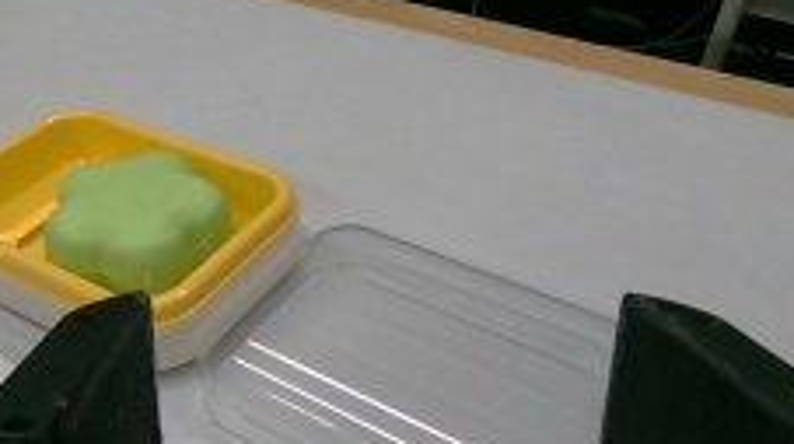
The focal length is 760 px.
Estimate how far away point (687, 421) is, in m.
0.083
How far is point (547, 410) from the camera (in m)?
0.249
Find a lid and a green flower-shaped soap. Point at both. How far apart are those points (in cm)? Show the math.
Lid: at (407, 379), depth ≈ 26.1 cm
Green flower-shaped soap: at (141, 222), depth ≈ 25.7 cm
Gap across the image ≈ 10.5 cm
Depth gap = 26.1 − 25.7 = 0.4 cm
Distance = √(gap across the image² + depth gap²) = √(10.5² + 0.4²) = 10.5 cm
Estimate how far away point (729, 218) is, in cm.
32.2
